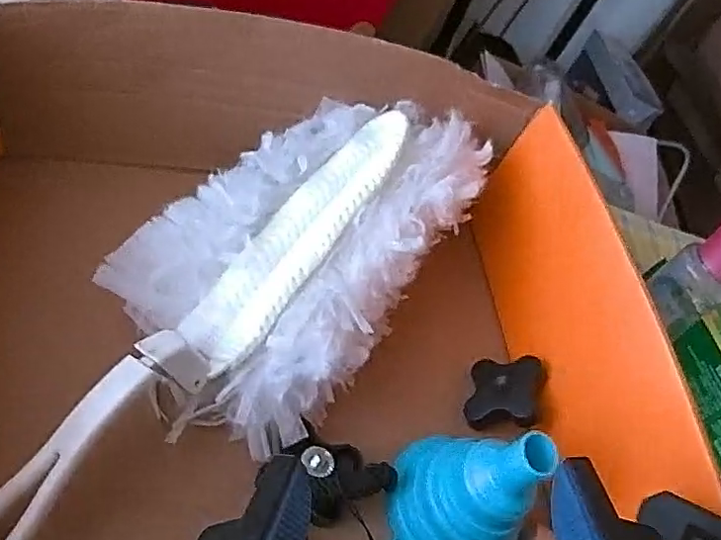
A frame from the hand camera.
In 'from the camera, the blue funnel is on the ___ of the white duster', which option is correct, left or right?
Right.
If this picture were rotated 180 degrees, would the blue funnel end up to the right or left of the white duster?
Left.
